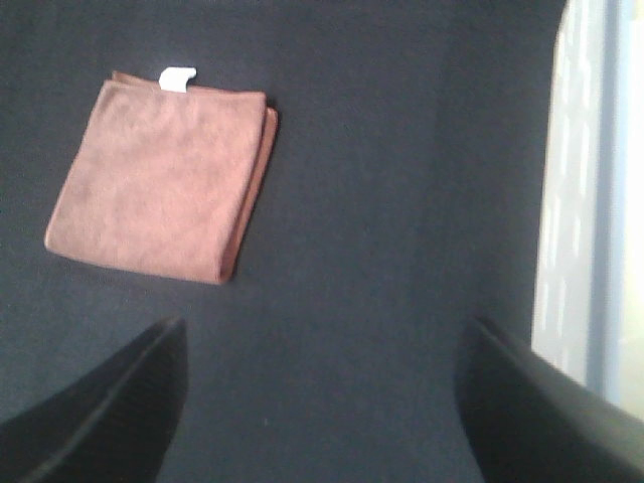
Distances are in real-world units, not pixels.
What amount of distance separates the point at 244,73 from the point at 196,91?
0.047 metres

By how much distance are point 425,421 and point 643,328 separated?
0.537 ft

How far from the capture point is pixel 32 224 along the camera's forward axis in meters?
0.472

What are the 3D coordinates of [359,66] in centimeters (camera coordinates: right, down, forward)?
(3.3, -14.0, 44.8)

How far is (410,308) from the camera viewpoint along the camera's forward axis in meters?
0.385

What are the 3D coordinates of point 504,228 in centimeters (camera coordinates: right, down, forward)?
(13.9, 0.4, 38.7)

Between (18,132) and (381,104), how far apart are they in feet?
1.175

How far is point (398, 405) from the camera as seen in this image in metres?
0.369

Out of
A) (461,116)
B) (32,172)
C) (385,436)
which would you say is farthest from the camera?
(32,172)

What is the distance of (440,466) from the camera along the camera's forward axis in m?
0.354

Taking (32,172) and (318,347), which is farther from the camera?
(32,172)

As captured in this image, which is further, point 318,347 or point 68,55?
point 68,55

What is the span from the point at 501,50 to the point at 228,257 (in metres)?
0.286

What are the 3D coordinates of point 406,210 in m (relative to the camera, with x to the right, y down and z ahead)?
(0.067, -0.011, 0.405)

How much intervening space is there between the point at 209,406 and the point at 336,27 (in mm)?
344

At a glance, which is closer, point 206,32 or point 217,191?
point 217,191

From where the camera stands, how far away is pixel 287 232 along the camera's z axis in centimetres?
42.1

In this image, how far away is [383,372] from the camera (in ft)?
1.235

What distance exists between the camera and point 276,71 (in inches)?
18.23

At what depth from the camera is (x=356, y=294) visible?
396mm

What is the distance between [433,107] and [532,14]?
0.376 ft

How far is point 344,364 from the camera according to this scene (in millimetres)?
384

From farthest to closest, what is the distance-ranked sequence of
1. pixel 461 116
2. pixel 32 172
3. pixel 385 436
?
pixel 32 172 → pixel 461 116 → pixel 385 436
